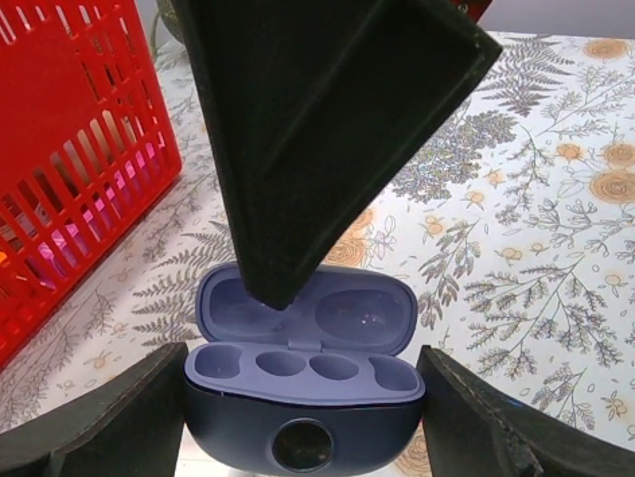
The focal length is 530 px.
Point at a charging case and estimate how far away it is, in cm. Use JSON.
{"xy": [300, 391], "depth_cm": 12.7}
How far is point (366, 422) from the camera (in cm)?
12.8
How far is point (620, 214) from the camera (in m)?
0.384
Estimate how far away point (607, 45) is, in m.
0.534
